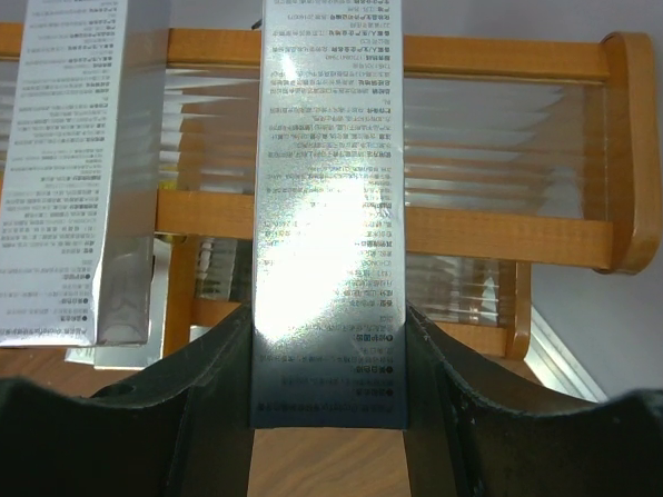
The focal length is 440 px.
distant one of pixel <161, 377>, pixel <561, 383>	Pixel <561, 383>
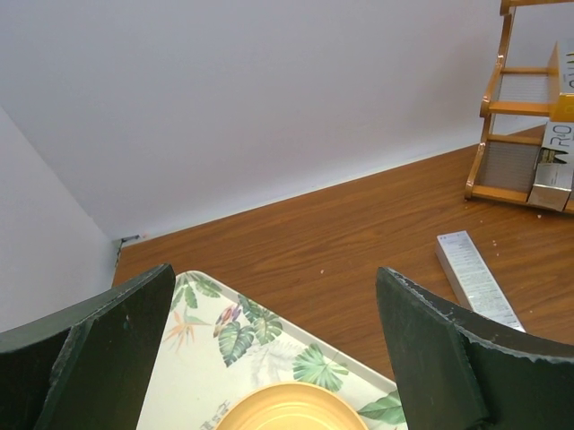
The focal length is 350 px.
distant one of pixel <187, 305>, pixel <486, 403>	Pixel <187, 305>
